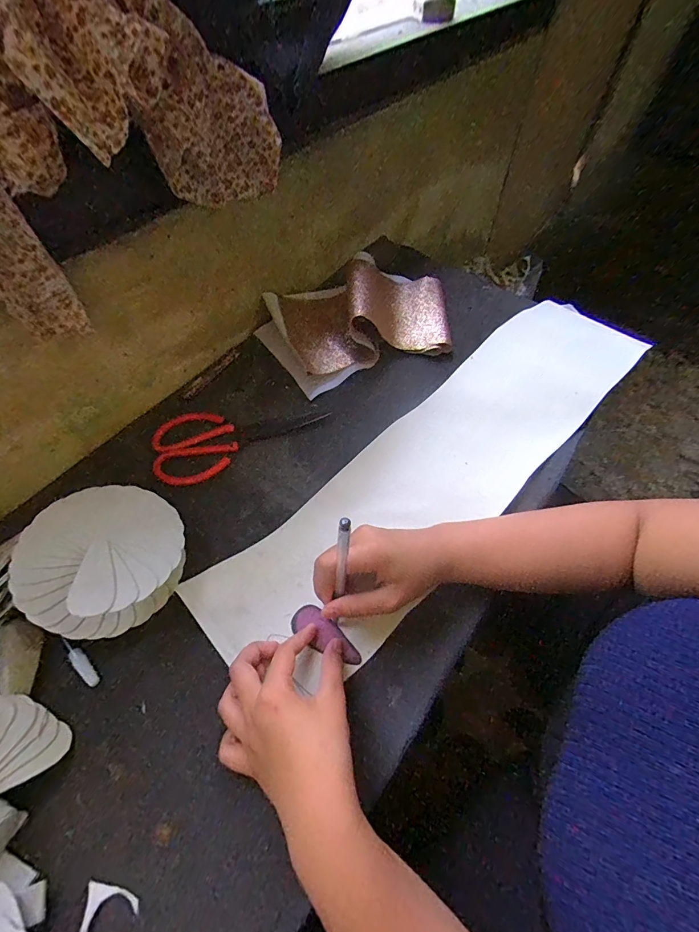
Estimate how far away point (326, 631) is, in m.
0.35
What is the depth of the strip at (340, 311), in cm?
56.8
